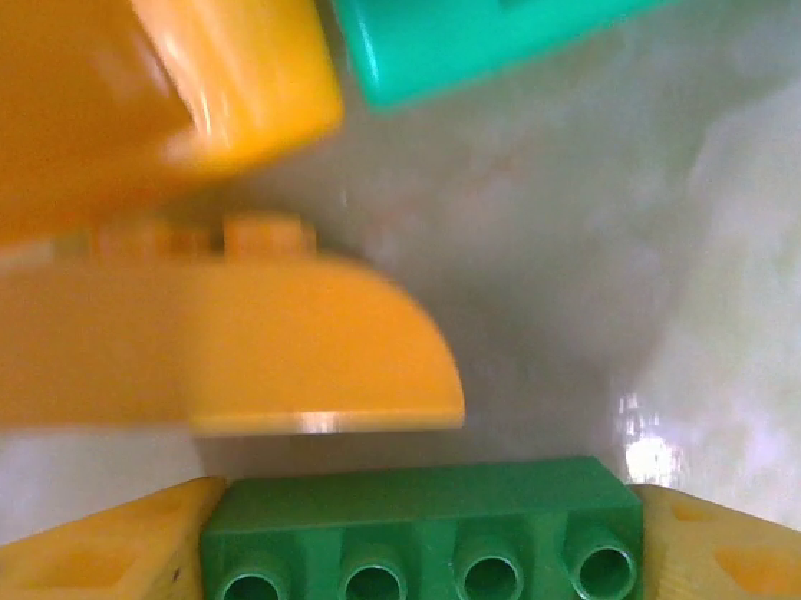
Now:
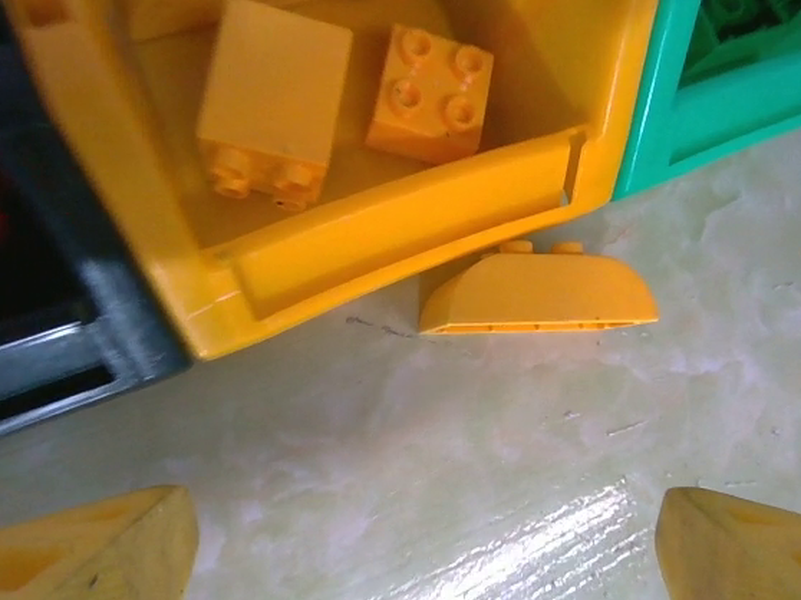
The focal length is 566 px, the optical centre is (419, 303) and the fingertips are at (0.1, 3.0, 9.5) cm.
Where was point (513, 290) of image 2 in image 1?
[80, 350]
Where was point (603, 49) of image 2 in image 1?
out of view
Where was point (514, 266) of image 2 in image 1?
[87, 290]
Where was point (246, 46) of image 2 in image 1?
out of view
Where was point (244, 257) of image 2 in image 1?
out of view
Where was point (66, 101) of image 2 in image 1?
out of view
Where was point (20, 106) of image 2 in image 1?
out of view
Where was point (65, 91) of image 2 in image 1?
out of view
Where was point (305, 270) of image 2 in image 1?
out of view
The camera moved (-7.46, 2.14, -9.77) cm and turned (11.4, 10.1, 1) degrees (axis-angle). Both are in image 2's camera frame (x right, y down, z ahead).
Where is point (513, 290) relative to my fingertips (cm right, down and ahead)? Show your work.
Match in image 1: (80, 350)
Lens distortion: small
Without the rotation = (80, 350) rotated by (-11.4, -10.1, -1) degrees = (-91, 491)
Disparity in x = -91 - 513 = -604 px
Pixels from centre = -91 - 419 = -510 px
Depth = (focal length * move right - pixels from centre * move ahead) / disparity = (566 * (-7.46) - (-510) * (-9.77)) / (-604) = (-4222.36 - 4982.7) / (-604) = -9205.06 / (-604) = 15.2 cm
Right of the camera = (x - centre x) * depth / focal length = (513 - 419) * 15.2 / 566 = 2.5 cm
Down from the camera = (y - centre y) * depth / focal length = (290 - 303) * 15.2 / 566 = -0.3 cm
From the fingertips = (right, down, depth) - fingertips = (2.5, -0.3, 15.2) - (0.1, 3.0, 9.5) = (2.4, -3.3, 5.7) cm
Between the fingers? no
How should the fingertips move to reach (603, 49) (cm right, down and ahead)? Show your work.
Match in image 1: out of view, so can't triangulate
Depth by eye: about 13.2 cm
Right of the camera = (x - centre x) * depth / focal length = (603 - 419) * 13.2 / 566 = 4.3 cm
Down from the camera = (y - centre y) * depth / focal length = (49 - 303) * 13.2 / 566 = -5.9 cm
From the fingertips = (right, down, depth) - fingertips = (4.3, -5.9, 13.2) - (0.1, 3.0, 9.5) = (4.2, -8.9, 3.7) cm
Between the fingers? no
